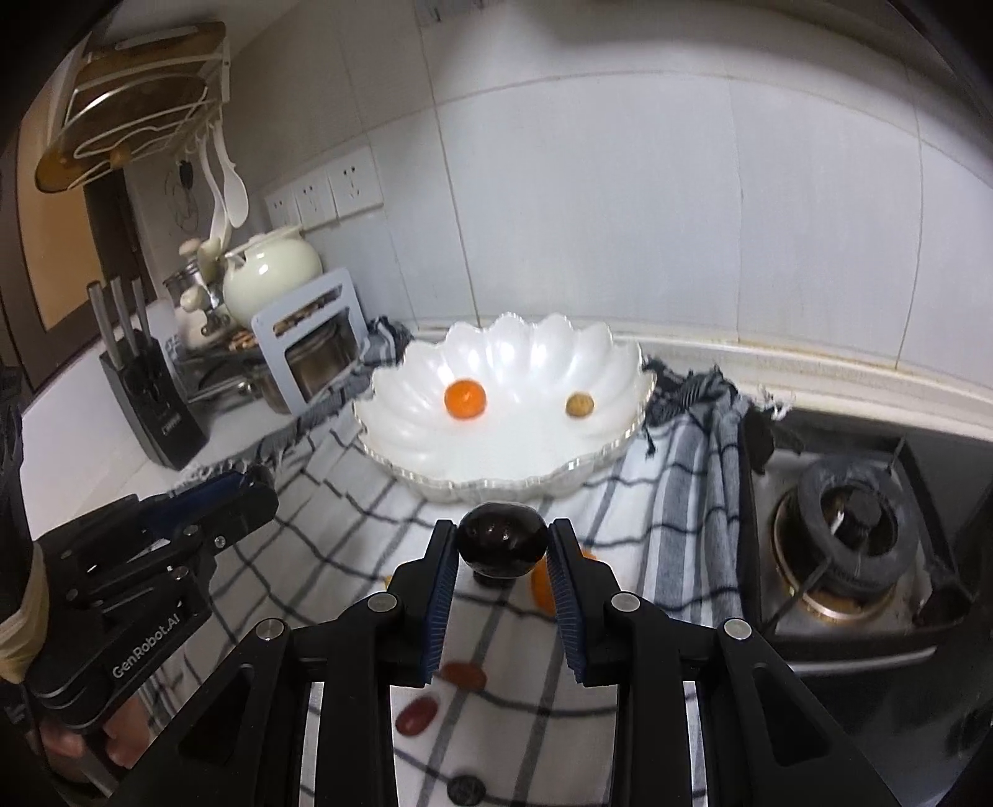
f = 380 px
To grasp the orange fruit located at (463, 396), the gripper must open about 4.4 cm.
